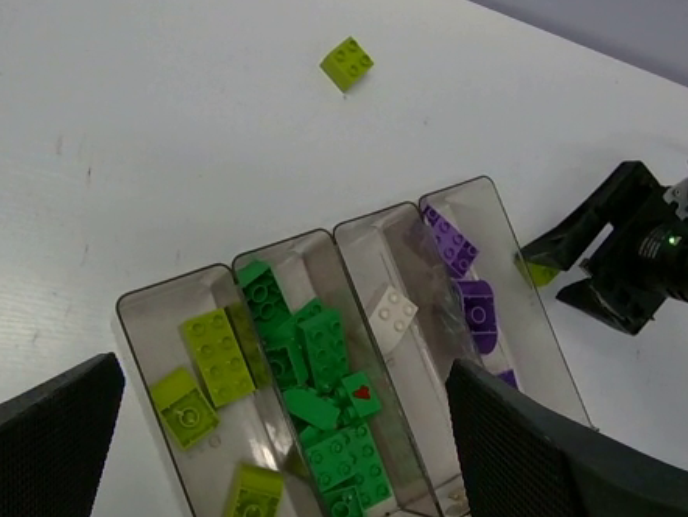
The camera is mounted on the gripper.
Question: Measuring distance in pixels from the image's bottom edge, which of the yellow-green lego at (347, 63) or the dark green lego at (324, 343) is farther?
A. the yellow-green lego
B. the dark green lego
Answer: A

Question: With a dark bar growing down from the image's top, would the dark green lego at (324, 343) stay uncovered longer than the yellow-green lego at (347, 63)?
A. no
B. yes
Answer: B

